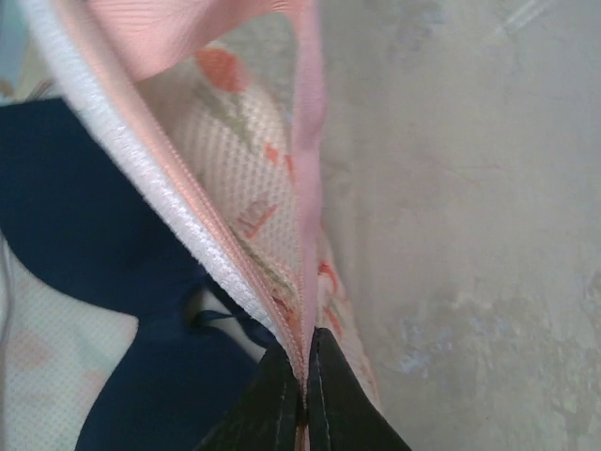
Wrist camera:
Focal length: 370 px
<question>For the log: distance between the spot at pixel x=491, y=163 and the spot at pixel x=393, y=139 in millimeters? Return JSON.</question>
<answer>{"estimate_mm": 107}</answer>
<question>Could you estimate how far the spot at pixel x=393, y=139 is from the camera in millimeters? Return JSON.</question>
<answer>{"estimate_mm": 310}</answer>
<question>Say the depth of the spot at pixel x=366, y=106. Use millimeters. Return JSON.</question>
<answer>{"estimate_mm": 307}</answer>
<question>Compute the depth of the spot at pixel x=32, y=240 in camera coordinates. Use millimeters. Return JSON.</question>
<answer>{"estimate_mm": 200}</answer>
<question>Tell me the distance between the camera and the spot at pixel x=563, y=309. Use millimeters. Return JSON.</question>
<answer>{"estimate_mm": 339}</answer>
